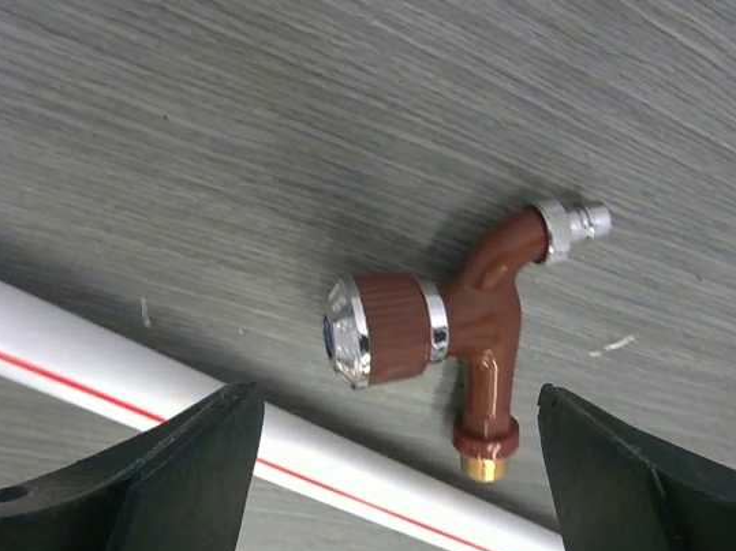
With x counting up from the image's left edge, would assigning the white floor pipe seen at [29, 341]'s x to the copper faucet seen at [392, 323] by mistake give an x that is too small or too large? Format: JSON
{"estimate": "too small"}
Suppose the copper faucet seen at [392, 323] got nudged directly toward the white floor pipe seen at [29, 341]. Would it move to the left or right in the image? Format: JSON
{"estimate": "left"}
